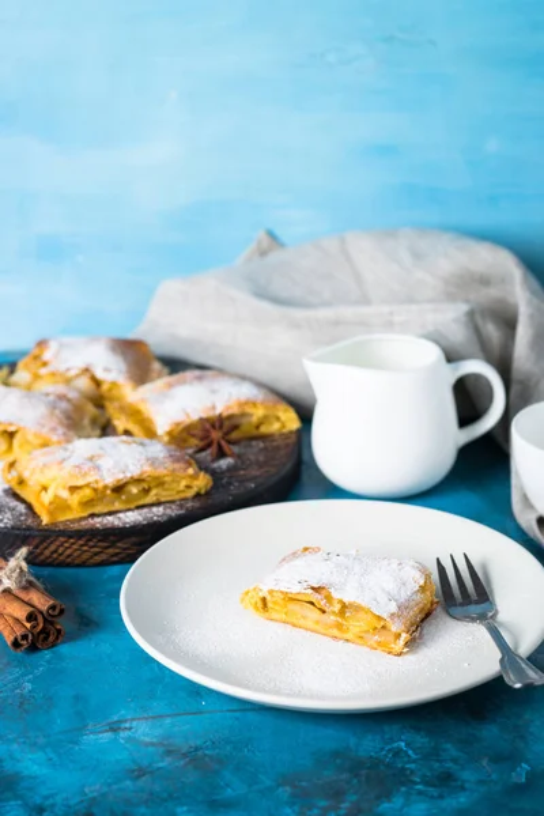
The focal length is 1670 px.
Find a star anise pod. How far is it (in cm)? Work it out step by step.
Location: (215, 435)
Edge pixels: (195, 450), (237, 420)
Span in the image = √((237 - 195)² + (450 - 420)²) = 52 px
True span ≈ 3.1 cm
Distance = focal length × true span / span in the image = 1670 × 3.1 / 52 = 99.6 cm
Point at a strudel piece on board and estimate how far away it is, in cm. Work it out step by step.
Location: (200, 405)
Edge pixels: (110, 408), (293, 408)
Span in the image = 293 - 110 = 183 px
True span ≈ 11.1 cm
Distance = focal length × true span / span in the image = 1670 × 11.1 / 183 = 101.3 cm
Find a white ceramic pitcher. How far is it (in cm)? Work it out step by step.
Location: (391, 414)
Edge pixels: (313, 423), (505, 399)
Span in the image = √((505 - 313)² + (423 - 399)²) = 193 px
True span ≈ 10.9 cm
Distance = focal length × true span / span in the image = 1670 × 10.9 / 193 = 94.3 cm
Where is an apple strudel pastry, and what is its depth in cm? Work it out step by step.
Location: (347, 597)
Edge pixels: (248, 589), (435, 605)
Span in the image = √((435 - 248)² + (605 - 589)²) = 188 px
True span ≈ 8.9 cm
Distance = focal length × true span / span in the image = 1670 × 8.9 / 188 = 79.1 cm
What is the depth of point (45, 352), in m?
1.11
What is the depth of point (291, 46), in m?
1.19
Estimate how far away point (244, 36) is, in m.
1.19
